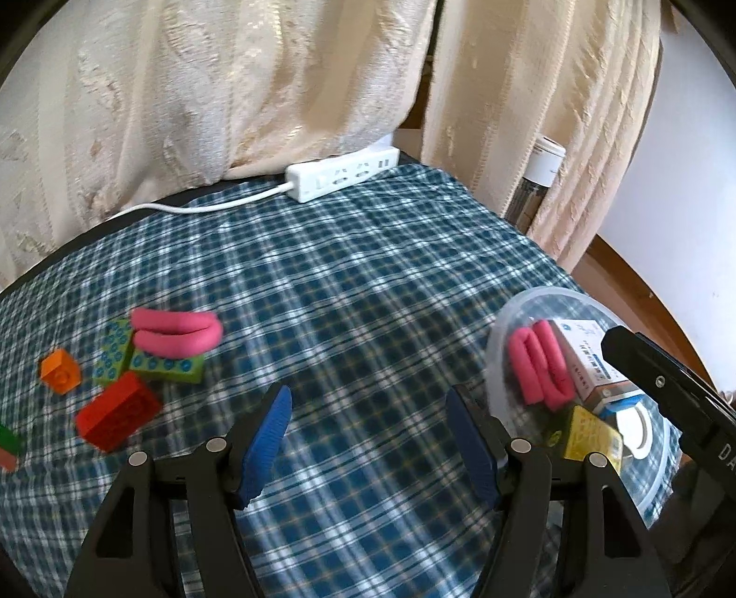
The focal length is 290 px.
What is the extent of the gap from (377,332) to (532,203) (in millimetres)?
560

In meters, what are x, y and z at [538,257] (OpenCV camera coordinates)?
(0.219, -0.055, 0.321)

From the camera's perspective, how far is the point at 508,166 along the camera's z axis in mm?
451

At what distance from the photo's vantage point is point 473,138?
0.46 m

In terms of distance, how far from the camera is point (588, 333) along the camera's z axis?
209 mm

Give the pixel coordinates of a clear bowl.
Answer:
(498, 335)

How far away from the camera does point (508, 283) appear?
0.28m

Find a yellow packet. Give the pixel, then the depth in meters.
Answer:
(589,435), 0.135 meters

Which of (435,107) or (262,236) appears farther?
(435,107)

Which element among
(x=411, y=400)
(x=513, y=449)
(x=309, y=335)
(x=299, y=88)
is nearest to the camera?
(x=513, y=449)

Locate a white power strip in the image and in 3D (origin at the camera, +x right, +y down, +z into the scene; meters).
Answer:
(342, 180), at (-0.034, -0.162, 0.367)

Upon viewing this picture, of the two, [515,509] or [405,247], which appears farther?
[405,247]

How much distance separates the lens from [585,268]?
1.72 m

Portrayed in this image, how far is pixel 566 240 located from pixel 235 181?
1.25m

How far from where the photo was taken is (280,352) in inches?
7.83

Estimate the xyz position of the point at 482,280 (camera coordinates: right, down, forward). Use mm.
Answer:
(115, -19, 273)

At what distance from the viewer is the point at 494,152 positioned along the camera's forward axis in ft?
1.46

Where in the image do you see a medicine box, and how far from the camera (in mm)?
[586,355], 185 mm

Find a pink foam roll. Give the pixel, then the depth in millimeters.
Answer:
(176, 332), 171 millimeters

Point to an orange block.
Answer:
(60, 371)

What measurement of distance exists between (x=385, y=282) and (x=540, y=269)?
20.4 centimetres

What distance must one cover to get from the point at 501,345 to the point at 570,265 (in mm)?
1411

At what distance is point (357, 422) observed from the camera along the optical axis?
0.561 feet
